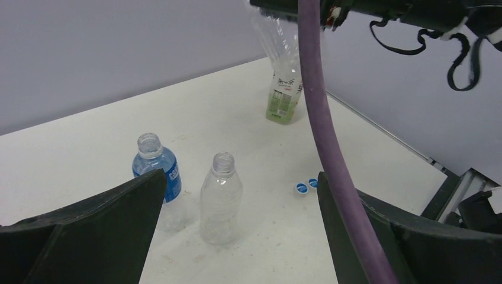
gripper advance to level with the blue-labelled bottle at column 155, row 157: 12.0 cm
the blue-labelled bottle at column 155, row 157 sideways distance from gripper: left: 12.1 cm
